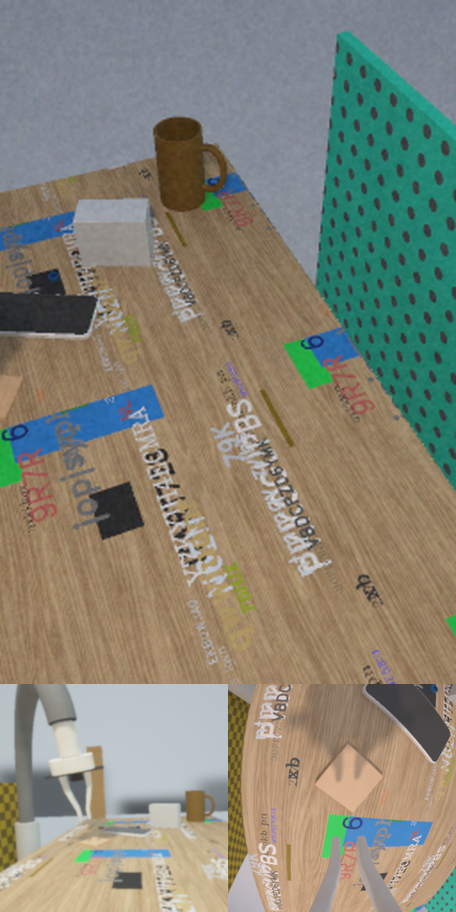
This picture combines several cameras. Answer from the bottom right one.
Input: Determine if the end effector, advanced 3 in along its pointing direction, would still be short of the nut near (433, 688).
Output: yes
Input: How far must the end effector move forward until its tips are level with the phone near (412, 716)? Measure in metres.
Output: 0.103 m
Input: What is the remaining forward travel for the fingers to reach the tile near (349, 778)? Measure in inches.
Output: 2.9 in
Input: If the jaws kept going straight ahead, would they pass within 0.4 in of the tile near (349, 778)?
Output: no
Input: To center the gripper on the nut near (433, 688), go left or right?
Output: right
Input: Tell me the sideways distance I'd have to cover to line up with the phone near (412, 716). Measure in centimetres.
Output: right by 8.8 cm
